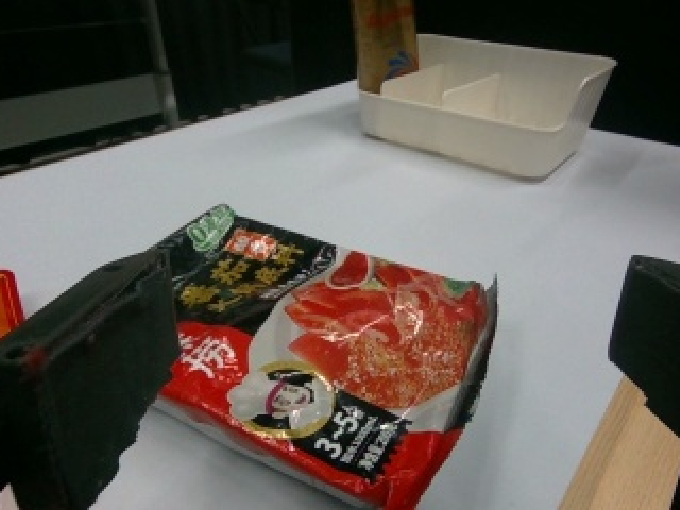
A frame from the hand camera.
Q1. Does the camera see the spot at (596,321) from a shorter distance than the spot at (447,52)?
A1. Yes.

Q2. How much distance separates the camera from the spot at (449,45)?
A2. Approx. 53.8 cm.

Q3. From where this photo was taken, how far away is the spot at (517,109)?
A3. Approx. 51.8 cm.

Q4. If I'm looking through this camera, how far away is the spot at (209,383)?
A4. Approx. 19.0 cm.

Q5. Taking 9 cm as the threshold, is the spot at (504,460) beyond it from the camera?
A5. Yes.

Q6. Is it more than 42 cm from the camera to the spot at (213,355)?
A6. No.

